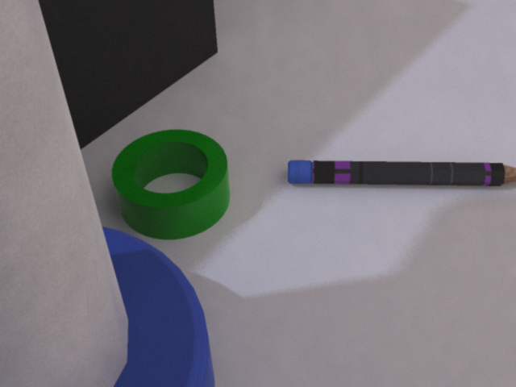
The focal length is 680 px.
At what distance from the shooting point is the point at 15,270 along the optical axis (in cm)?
14.0

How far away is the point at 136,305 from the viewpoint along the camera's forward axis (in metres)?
0.214

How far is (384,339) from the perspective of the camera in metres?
0.243

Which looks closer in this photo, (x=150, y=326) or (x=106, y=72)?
(x=150, y=326)

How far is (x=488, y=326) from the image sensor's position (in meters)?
0.246

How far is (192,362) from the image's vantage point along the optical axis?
0.653 ft

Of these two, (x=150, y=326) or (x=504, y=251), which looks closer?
(x=150, y=326)

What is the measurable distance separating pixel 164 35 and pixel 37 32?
8.28 inches

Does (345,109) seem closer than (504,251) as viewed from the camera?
No

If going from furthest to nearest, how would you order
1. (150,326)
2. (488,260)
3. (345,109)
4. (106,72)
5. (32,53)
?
(345,109)
(106,72)
(488,260)
(150,326)
(32,53)

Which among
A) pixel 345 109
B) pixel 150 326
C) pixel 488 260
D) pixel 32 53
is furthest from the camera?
pixel 345 109

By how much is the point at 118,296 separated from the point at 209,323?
0.062 meters

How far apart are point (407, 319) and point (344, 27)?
20.1 centimetres

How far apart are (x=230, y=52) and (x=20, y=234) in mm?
258

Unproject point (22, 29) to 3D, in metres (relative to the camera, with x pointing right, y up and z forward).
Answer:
(-0.042, 0.029, 0.121)

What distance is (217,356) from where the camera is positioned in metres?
0.240

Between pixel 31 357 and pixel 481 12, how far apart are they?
1.103 ft

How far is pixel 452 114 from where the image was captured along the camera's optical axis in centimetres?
33.3

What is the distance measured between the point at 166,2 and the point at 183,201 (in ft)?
0.370

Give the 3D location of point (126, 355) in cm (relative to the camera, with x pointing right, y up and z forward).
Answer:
(-3.9, -4.8, 20.1)

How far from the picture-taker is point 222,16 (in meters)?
0.405

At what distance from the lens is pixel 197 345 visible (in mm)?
204

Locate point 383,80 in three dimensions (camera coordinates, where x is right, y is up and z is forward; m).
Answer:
(0.065, 0.059, 0.355)
